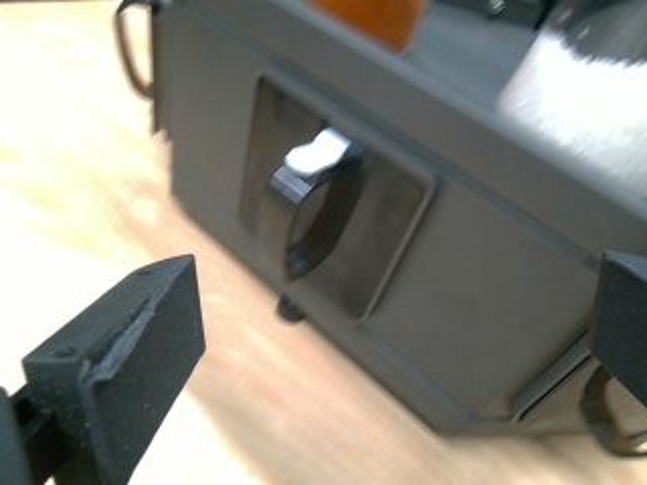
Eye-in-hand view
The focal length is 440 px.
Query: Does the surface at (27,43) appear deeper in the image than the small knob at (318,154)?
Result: yes
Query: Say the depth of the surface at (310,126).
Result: 16.8 centimetres
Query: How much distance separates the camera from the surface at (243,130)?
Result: 19.7 centimetres
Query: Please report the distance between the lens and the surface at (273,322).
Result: 22.2 centimetres
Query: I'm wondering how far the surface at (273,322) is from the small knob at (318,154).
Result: 10.0 centimetres
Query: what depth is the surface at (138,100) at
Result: 33.2 centimetres
